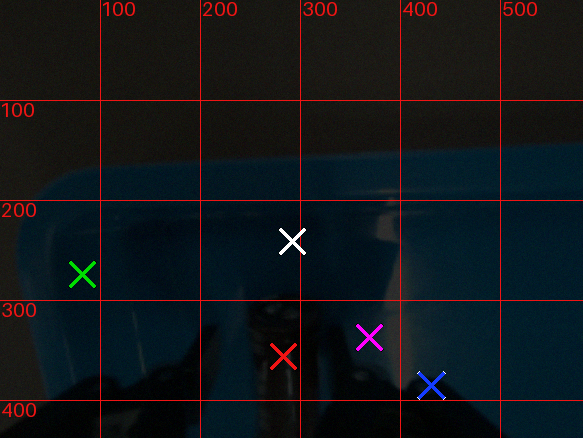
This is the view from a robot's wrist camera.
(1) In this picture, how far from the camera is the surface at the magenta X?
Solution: about 15.5 cm
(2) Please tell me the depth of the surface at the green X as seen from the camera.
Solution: about 13.3 cm
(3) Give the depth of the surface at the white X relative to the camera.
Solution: about 14.6 cm
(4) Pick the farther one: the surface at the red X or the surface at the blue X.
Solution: the surface at the red X
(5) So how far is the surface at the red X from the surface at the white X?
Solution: about 4.5 cm
